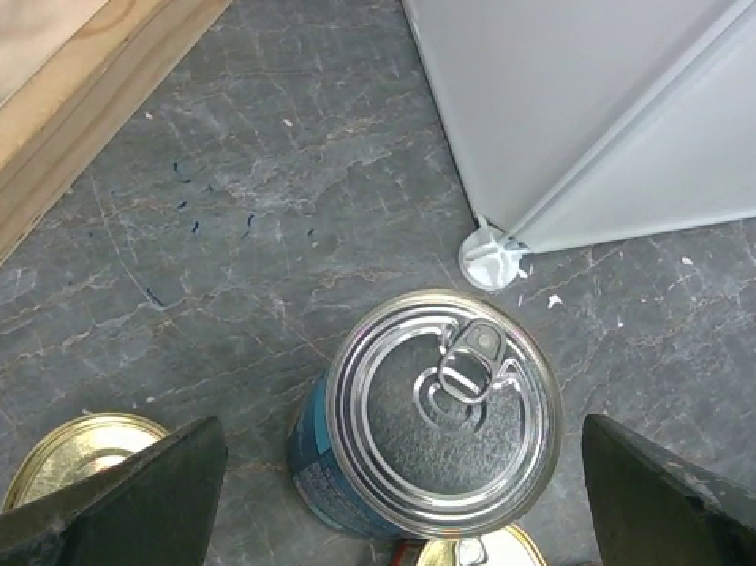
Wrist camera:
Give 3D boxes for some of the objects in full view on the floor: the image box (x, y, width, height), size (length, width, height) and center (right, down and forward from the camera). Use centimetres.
- blue tin can: [288, 291, 273, 247], [8.6, 8.2, 11.0], [0.9, 6.3, 25.2] cm

